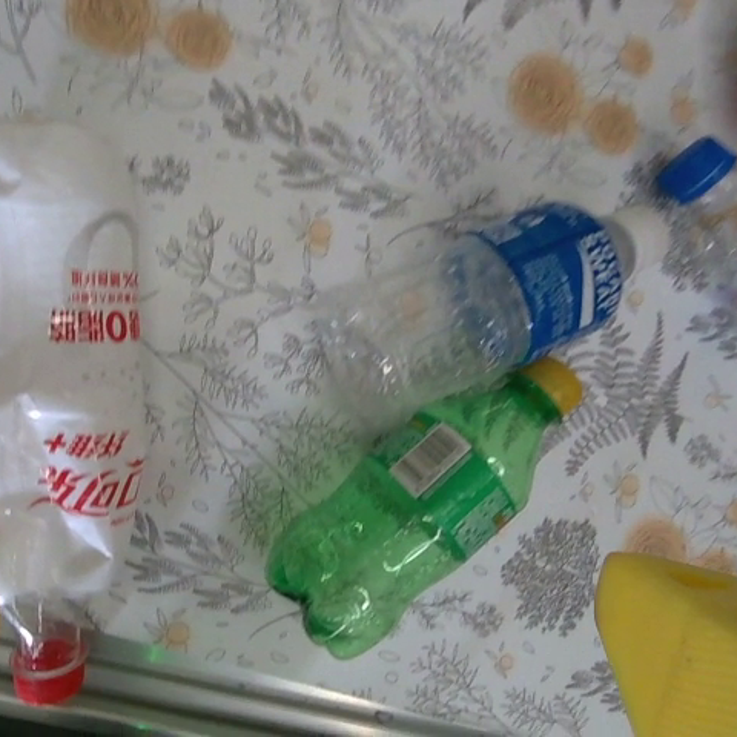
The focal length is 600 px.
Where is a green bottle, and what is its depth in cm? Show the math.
Pixel: (421, 508)
Opposite edges: (377, 447), (474, 552)
Apparent size = sqrt((474 - 377)^2 + (552 - 447)^2) = 143 px
True size ≈ 5.7 cm
Distance = focal length * true size / apparent size = 600 * 5.7 / 143 = 23.9 cm
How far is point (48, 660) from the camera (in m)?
0.25
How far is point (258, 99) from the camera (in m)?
0.28
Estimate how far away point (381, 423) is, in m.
0.29
